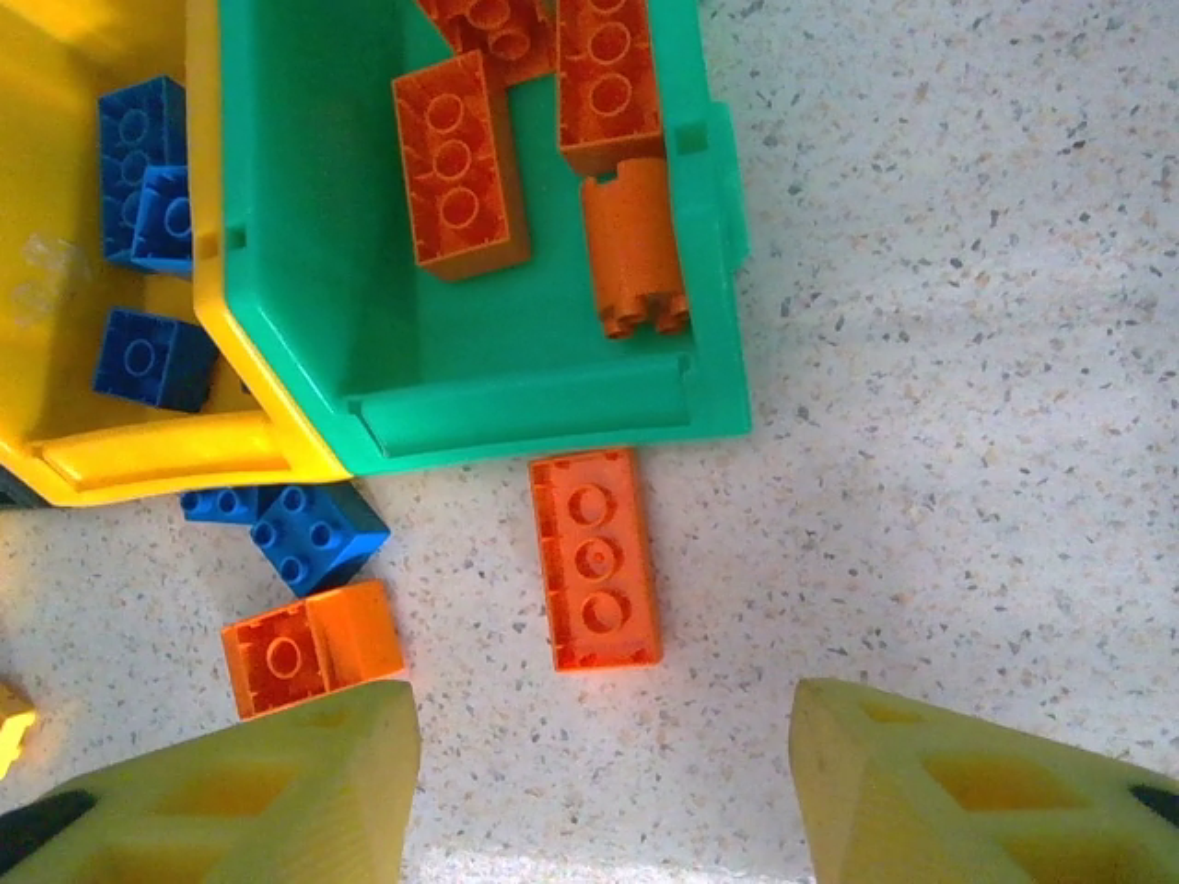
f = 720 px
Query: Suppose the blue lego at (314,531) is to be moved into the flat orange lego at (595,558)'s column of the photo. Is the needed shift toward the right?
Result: yes
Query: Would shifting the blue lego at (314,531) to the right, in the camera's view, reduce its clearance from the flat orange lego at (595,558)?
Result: yes
